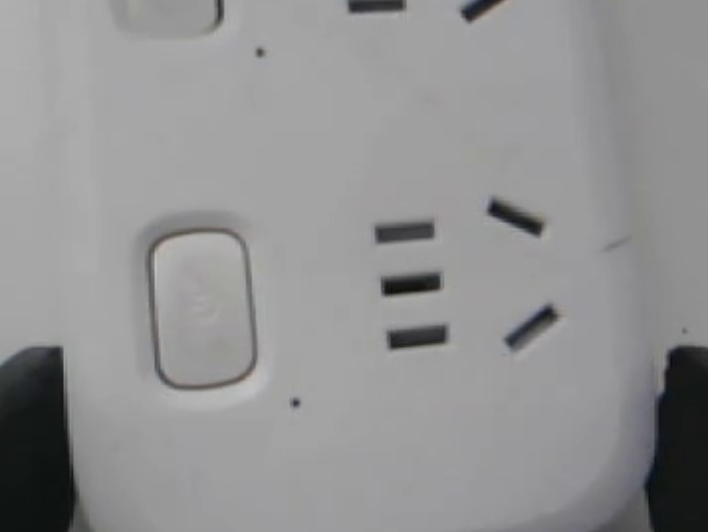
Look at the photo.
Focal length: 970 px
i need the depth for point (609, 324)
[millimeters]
120 mm
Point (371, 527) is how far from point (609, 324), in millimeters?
38 mm
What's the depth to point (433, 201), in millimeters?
118 mm
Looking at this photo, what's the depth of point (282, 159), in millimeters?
116 mm
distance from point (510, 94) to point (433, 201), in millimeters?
18 mm
